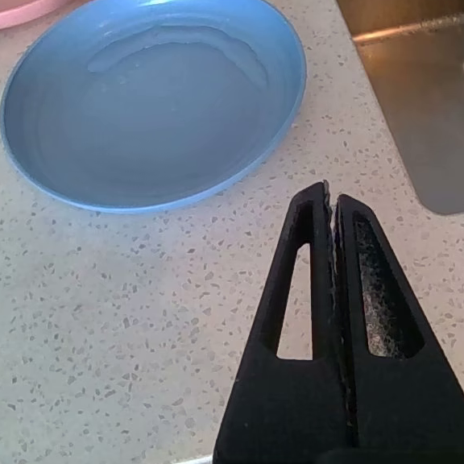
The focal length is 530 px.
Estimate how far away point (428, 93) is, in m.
0.670
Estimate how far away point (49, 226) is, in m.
0.327
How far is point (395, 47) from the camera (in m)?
0.712
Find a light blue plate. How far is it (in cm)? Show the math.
Location: (155, 94)
Endpoints: (2, 132), (305, 62)
Apparent span = sqrt((305 - 2)**2 + (132 - 62)**2) = 311 px
True span ~ 19.9 cm
Depth = focal length * true span / apparent span = 530 * 19.9 / 311 = 33.9 cm
